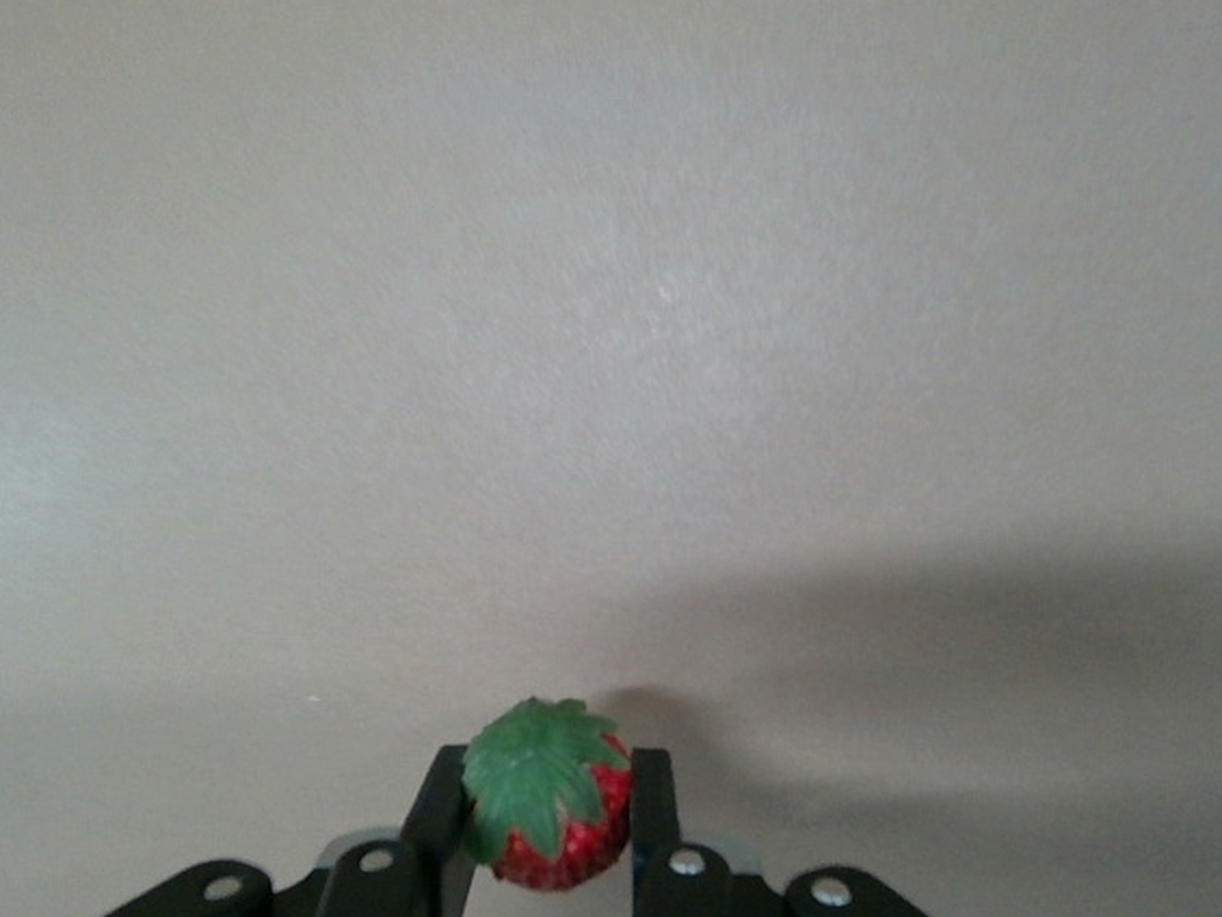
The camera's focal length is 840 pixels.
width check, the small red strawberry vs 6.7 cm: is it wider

No.

